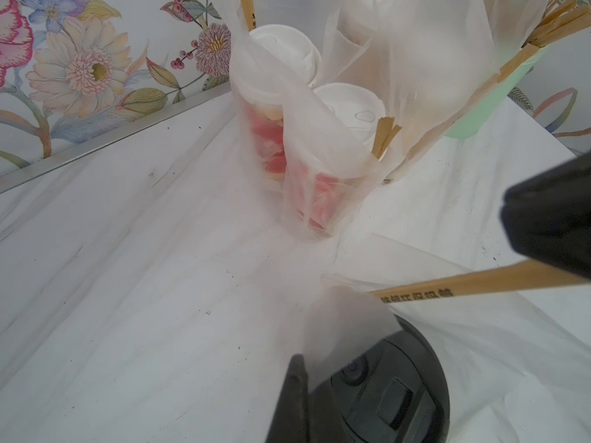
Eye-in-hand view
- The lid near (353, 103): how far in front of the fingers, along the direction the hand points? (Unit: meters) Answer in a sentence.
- It's 0.194m.
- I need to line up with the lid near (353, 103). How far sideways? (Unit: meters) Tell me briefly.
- Just about 0.039m to the right.
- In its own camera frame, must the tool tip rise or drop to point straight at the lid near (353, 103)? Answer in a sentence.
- It's up.
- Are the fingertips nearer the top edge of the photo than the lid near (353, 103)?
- No.
